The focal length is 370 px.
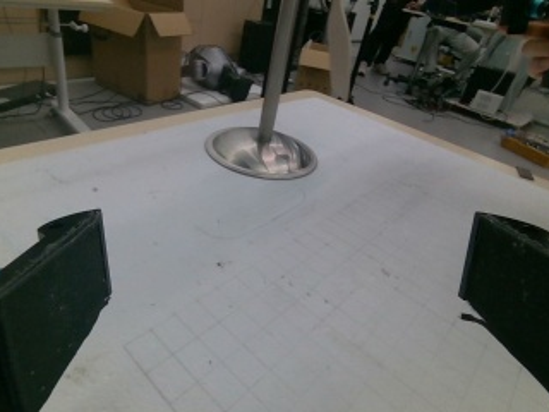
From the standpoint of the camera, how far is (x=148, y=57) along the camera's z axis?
2.104m

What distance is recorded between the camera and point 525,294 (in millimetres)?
78

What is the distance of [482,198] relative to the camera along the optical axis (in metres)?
0.510

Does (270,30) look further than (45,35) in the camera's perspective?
Yes

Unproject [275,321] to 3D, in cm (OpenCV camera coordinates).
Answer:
(0.0, 8.3, 26.7)

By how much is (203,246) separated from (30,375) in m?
0.267

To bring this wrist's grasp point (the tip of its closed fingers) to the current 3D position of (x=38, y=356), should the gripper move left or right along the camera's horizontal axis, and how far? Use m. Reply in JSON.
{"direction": "left", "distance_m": 0.038}

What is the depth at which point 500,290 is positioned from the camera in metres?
0.084

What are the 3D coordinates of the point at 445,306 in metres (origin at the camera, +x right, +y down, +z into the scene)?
(0.140, 0.083, 0.317)

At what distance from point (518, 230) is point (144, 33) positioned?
7.585 ft

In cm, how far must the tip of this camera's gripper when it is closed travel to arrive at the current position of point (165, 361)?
15.5

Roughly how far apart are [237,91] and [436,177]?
2.174 m

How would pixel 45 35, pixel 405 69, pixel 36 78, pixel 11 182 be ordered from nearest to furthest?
pixel 11 182, pixel 45 35, pixel 36 78, pixel 405 69

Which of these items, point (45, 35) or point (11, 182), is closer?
point (11, 182)

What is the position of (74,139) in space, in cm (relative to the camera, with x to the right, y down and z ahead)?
(-24.2, -8.0, 43.3)

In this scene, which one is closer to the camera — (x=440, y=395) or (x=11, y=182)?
(x=440, y=395)

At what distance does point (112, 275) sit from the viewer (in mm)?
270

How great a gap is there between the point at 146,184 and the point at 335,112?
1.437 feet

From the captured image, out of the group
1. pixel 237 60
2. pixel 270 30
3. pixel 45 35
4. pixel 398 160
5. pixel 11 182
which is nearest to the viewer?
pixel 11 182

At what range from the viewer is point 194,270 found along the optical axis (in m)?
0.292

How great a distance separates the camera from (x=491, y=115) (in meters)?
3.297

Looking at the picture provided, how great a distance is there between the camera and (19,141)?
5.362ft

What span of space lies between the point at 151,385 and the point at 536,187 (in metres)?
0.604

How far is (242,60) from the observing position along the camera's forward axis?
10.160 ft

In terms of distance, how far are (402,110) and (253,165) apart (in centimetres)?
308.8

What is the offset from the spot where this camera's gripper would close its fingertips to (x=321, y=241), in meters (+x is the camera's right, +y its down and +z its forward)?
(0.043, 0.026, 0.245)

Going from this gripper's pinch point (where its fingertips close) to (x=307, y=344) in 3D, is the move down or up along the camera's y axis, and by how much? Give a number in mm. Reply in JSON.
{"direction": "down", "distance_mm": 87}
